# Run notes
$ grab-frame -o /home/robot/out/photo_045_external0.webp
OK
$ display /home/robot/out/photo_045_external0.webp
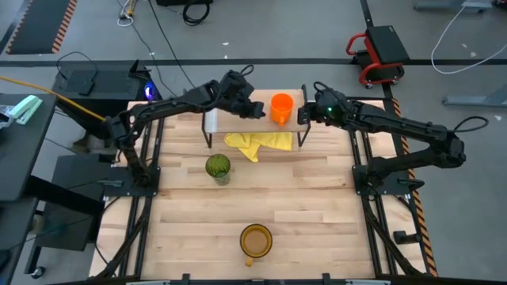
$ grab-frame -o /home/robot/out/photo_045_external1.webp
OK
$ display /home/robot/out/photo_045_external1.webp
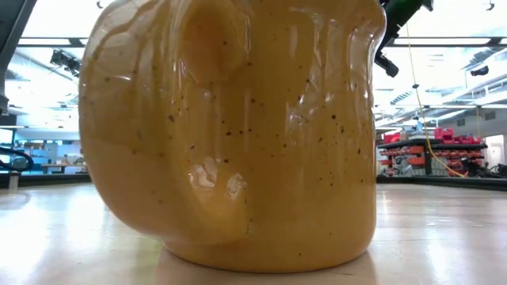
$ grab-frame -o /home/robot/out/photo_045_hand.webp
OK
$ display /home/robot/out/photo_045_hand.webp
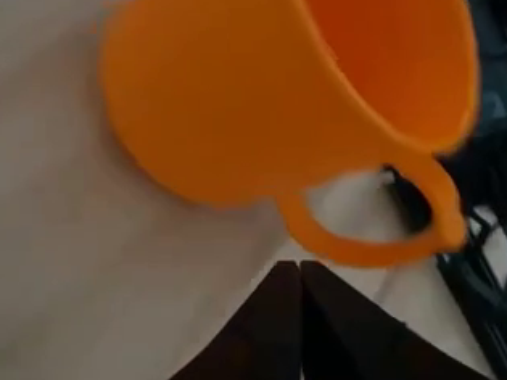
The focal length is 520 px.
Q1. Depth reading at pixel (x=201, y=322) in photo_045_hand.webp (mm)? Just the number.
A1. 176

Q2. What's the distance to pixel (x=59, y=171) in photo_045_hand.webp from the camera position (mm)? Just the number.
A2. 151

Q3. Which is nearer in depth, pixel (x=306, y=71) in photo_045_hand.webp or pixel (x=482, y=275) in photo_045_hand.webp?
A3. pixel (x=306, y=71) in photo_045_hand.webp

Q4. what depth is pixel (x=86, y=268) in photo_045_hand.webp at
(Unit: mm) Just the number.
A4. 151

